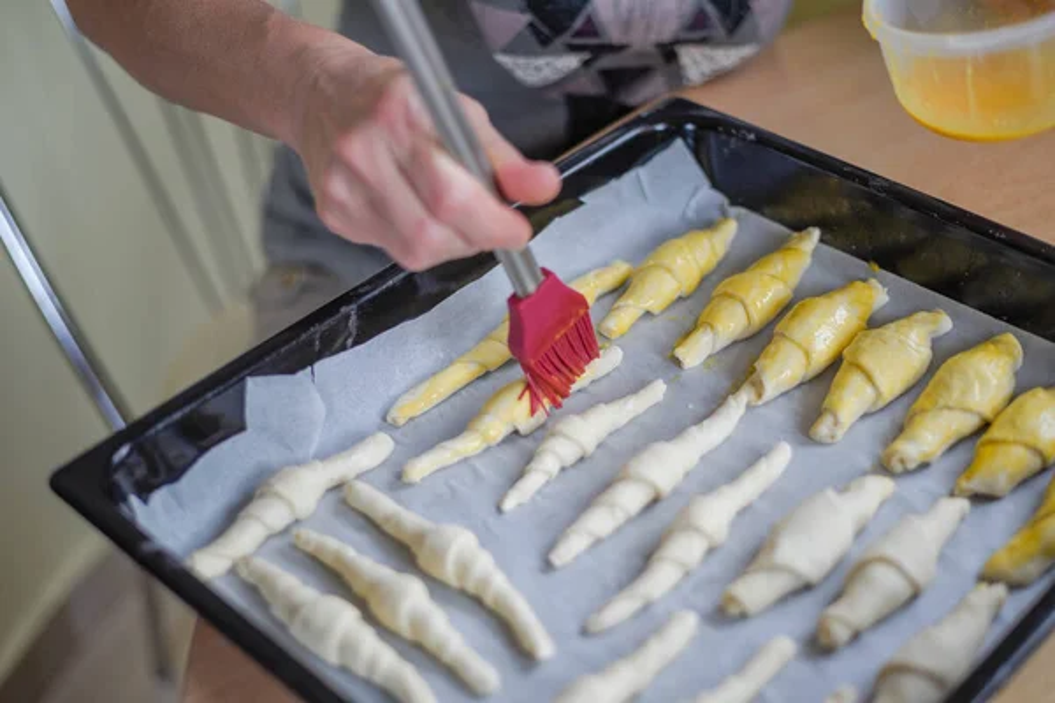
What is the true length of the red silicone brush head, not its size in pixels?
I make the red silicone brush head about 53 mm.
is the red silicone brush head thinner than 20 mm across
No
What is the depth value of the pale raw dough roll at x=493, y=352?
It's roughly 715 mm from the lens.
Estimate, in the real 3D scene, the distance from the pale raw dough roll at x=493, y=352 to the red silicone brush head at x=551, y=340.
About 61 mm.
